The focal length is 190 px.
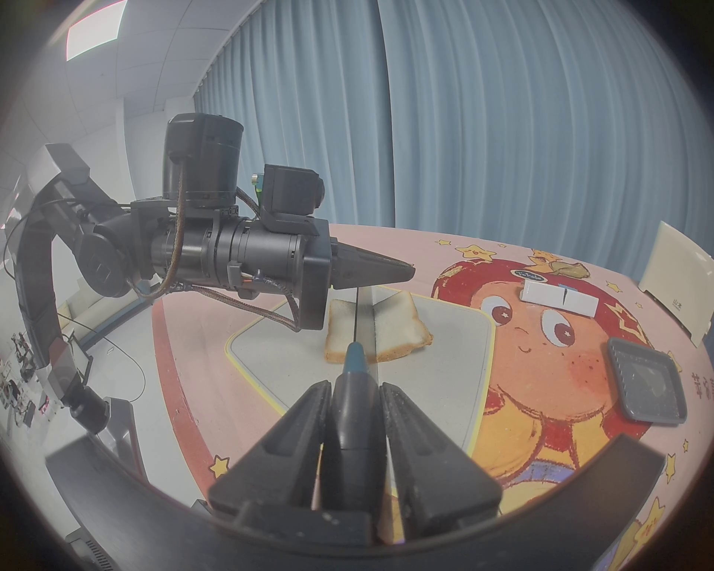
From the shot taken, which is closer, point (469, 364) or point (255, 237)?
point (255, 237)

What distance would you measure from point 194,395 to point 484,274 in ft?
1.353

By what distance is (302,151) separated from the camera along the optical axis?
1188 millimetres

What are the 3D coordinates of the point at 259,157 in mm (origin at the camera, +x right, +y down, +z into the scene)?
(-893, -1151, 1448)

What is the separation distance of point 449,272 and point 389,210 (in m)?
0.837

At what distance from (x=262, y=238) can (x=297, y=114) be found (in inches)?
59.86

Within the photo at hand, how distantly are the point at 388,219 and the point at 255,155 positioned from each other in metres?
1.446

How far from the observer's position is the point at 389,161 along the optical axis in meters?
0.896

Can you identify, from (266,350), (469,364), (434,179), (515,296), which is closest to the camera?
(469,364)

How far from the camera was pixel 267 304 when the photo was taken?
10.45 inches

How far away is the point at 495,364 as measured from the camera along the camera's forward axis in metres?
0.145

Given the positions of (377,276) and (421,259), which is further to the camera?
(421,259)

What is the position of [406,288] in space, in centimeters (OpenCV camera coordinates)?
(6.9, 0.5, 26.7)

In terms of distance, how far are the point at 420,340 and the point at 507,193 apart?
91.3 centimetres

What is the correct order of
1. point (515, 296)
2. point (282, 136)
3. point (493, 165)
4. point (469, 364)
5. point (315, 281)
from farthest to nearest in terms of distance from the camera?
point (282, 136), point (493, 165), point (515, 296), point (469, 364), point (315, 281)

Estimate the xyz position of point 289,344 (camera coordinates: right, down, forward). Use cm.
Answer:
(-7.1, 6.3, 19.2)

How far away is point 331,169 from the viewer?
1.132 m

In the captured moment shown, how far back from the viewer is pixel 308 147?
114.4cm

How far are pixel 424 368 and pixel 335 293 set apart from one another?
0.518 ft

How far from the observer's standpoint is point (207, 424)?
114 mm

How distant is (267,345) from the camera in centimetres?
19.5

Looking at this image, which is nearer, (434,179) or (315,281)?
(315,281)

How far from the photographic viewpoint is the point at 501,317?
0.193 metres
